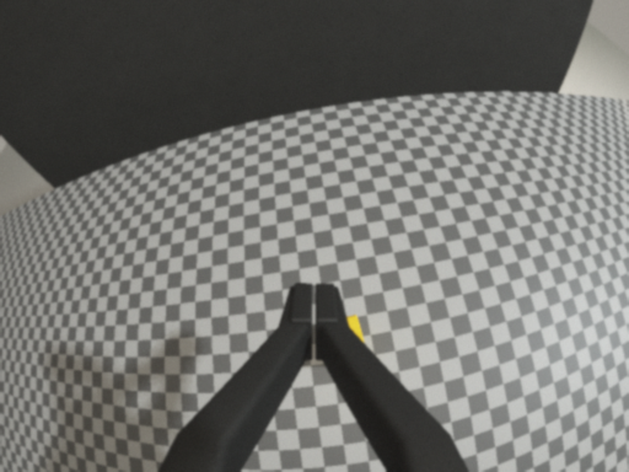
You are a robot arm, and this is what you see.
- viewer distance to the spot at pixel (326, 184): 26.3 centimetres
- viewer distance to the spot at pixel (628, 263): 18.0 centimetres
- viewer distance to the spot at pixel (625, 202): 20.8 centimetres
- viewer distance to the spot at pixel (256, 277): 23.0 centimetres
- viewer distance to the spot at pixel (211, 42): 44.6 centimetres
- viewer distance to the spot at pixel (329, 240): 23.7 centimetres
